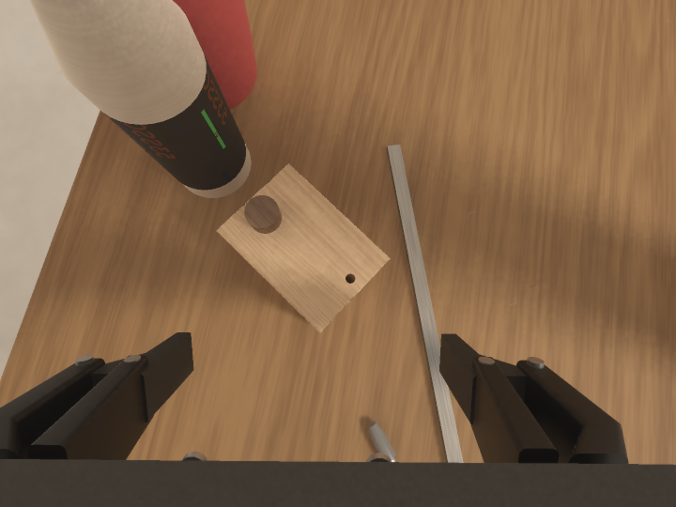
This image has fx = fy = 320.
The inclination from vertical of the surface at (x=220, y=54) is 2°.
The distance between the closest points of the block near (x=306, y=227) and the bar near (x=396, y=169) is 2.1 cm.
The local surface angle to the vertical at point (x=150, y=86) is 22°.
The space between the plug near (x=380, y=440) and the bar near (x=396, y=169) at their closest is 2.8 cm.
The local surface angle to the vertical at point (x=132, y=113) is 0°.
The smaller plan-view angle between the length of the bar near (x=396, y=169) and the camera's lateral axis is 81°.
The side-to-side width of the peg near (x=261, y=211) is 1.7 cm.
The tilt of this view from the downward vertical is 10°.
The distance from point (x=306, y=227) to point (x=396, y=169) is 8.8 cm.
